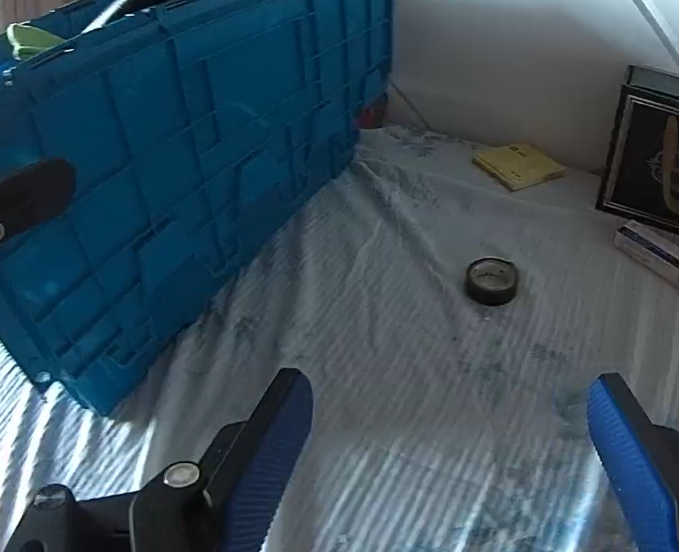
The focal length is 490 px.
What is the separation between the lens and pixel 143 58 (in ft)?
0.945

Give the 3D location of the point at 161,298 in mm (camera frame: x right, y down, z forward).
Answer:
(-148, 19, 381)

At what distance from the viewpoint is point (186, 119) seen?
13.46 inches

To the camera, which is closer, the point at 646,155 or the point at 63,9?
the point at 646,155

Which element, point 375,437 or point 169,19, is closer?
point 169,19

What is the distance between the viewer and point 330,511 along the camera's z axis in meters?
0.334

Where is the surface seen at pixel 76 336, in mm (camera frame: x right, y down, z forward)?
(-192, 44, 312)

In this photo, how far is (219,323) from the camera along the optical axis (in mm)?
492

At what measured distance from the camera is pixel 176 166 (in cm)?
34.9

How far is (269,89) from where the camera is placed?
412 mm

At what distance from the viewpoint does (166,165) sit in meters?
0.341

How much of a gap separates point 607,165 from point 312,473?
0.494 m

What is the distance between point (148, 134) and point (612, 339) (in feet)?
1.448

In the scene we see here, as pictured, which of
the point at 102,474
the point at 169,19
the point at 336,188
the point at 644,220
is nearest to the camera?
the point at 169,19

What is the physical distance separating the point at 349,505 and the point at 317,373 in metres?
0.130

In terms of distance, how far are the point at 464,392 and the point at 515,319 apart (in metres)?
0.103

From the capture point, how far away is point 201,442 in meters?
0.389

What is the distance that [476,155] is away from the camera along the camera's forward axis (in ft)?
2.255

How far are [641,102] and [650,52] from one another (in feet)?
0.440

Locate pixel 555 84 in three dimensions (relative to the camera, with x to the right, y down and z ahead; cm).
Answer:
(30.8, -28.3, 62.3)

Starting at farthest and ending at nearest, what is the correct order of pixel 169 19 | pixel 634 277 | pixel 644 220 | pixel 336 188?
pixel 336 188, pixel 644 220, pixel 634 277, pixel 169 19

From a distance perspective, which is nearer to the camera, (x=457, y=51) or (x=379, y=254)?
(x=379, y=254)

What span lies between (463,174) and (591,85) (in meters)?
0.233
